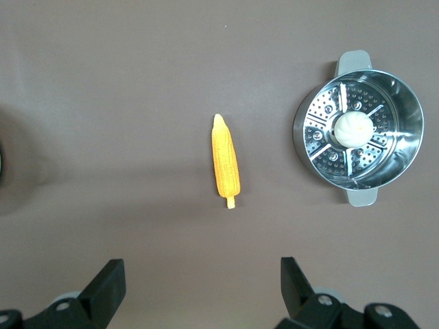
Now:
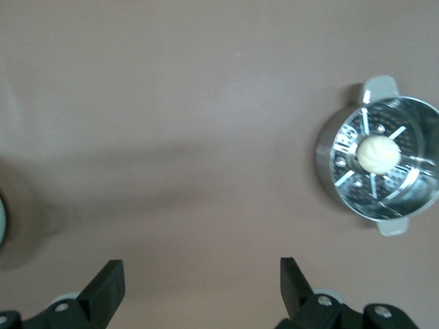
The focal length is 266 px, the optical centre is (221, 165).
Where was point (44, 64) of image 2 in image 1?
[48, 23]
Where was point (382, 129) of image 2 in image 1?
[360, 106]
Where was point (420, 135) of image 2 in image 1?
[395, 112]
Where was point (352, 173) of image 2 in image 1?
[329, 147]
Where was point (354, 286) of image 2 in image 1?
[326, 259]
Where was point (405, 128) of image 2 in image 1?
[382, 106]
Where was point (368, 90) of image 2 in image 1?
[343, 64]
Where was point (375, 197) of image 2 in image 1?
[350, 173]
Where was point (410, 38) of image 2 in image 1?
[390, 20]
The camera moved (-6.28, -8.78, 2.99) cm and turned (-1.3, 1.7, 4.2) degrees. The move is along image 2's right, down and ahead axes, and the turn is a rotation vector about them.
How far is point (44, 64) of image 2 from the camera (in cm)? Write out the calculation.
Match in image 1: (48, 23)
Lens distortion: small
Without the rotation = (48, 23) rotated by (1.3, -1.7, -4.2) degrees = (24, 26)
Disparity in y = 26 − 64 = -38 px
Pixels from centre = 26 − 165 = -139 px
Depth = (focal length × move down − pixels from centre × move ahead) / disparity = (266 × (-8.78) − (-139) × 2.99) / (-38) = (-2335.48 − (-415.61)) / (-38) = -1919.87 / (-38) = 50.5 cm
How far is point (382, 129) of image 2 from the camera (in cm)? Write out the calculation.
Match in image 1: (360, 106)
Lens distortion: small
Without the rotation = (360, 106) rotated by (1.3, -1.7, -4.2) degrees = (346, 91)
Disparity in y = 91 − 129 = -38 px
Pixels from centre = 91 − 165 = -74 px
Depth = (focal length × move down − pixels from centre × move ahead) / disparity = (266 × (-8.78) − (-74) × 2.99) / (-38) = (-2335.48 − (-221.26)) / (-38) = -2114.22 / (-38) = 55.6 cm
